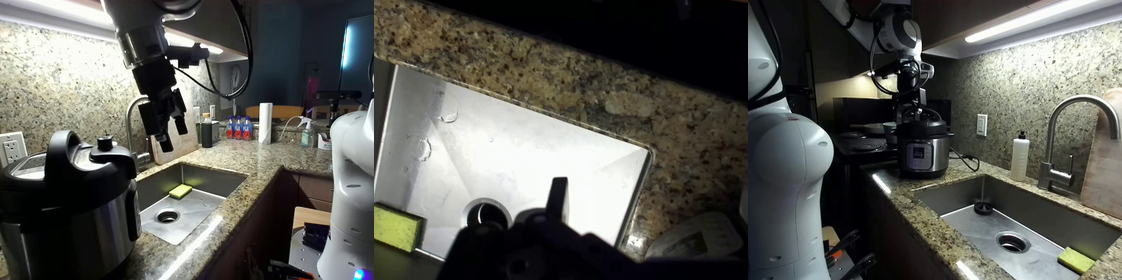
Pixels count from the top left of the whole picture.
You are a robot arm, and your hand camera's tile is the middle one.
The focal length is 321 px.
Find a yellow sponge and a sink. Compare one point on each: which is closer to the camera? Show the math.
Yellow sponge: pixel (393, 227), depth ≈ 67.2 cm
Sink: pixel (533, 139), depth ≈ 60.7 cm
Comparison: 60.7 < 67.2
Answer: sink
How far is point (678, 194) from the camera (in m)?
0.418
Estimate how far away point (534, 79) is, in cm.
42.6
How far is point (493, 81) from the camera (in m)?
0.436
